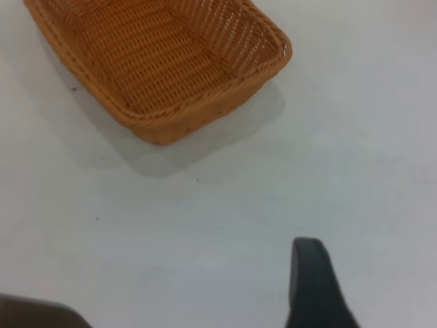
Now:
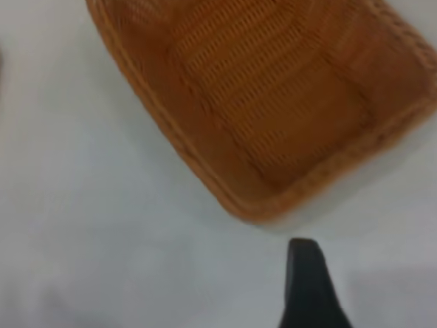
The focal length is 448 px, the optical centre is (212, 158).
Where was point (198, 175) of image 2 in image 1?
[96, 96]
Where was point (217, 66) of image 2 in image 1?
[118, 50]
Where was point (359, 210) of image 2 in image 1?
[227, 162]
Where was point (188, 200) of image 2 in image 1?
[79, 150]
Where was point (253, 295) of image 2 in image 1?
[131, 227]
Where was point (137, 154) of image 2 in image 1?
[33, 112]
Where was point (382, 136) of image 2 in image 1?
[245, 78]
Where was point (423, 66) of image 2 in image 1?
[275, 42]
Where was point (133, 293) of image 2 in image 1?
[10, 228]
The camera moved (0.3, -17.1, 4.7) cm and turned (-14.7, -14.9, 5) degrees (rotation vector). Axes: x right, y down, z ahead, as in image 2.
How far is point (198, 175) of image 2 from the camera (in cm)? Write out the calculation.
In image 1: (96, 96)
Lens distortion: small
Without the rotation = (96, 96) rotated by (14.7, 14.9, -5) degrees = (201, -18)
Disparity in y = -18 − 175 = -193 px
Pixels from centre = -18 − 158 = -176 px
Depth = (focal length × move down − pixels from centre × move ahead) / disparity = (448 × (-17.1) − (-176) × 4.7) / (-193) = (-7660.8 − (-827.2)) / (-193) = -6833.6 / (-193) = 35.4 cm
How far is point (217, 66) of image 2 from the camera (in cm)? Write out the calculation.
In image 1: (118, 50)
Lens distortion: small
Without the rotation = (118, 50) rotated by (14.7, 14.9, -5) degrees = (218, -74)
Disparity in y = -74 − 66 = -140 px
Pixels from centre = -74 − 158 = -232 px
Depth = (focal length × move down − pixels from centre × move ahead) / disparity = (448 × (-17.1) − (-232) × 4.7) / (-140) = (-7660.8 − (-1090.4)) / (-140) = -6570.4 / (-140) = 46.9 cm
